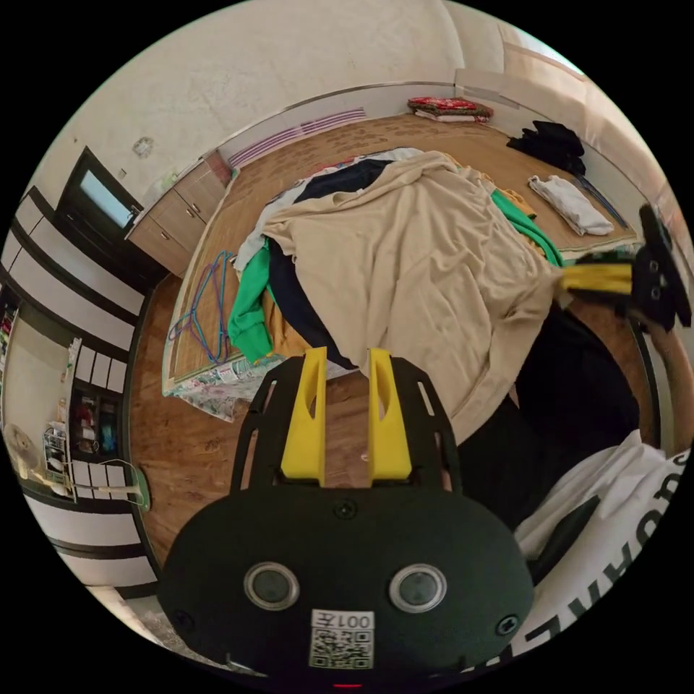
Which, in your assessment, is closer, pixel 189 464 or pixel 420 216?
pixel 420 216

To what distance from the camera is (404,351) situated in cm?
29.3

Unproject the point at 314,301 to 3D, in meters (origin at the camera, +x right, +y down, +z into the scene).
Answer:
(-0.061, -0.083, 0.329)

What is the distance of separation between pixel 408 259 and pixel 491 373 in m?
0.229

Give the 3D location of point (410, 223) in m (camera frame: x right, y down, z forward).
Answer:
(0.123, -0.264, 0.358)

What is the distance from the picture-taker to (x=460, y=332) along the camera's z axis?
0.938 feet

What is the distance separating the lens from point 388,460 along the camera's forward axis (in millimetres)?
64

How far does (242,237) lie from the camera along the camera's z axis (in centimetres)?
69.0

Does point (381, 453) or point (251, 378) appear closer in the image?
point (381, 453)

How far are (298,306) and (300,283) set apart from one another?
0.042m

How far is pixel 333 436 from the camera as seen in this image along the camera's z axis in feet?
3.202

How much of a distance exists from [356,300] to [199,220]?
2110 mm

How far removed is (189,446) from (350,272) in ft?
5.713

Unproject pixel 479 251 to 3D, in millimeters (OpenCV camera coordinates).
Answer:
(238, -184, 305)

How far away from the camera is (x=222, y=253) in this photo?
2.251 feet

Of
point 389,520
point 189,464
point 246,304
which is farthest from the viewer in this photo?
point 189,464

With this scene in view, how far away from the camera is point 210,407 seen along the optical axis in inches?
26.88

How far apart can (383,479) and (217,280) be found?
0.802m

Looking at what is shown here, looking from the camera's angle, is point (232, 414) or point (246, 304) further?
point (232, 414)

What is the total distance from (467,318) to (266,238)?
55.0 cm

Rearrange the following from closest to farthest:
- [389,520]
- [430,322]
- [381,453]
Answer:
1. [389,520]
2. [381,453]
3. [430,322]

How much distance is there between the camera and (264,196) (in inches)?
32.04

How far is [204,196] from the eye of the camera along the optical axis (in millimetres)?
1178
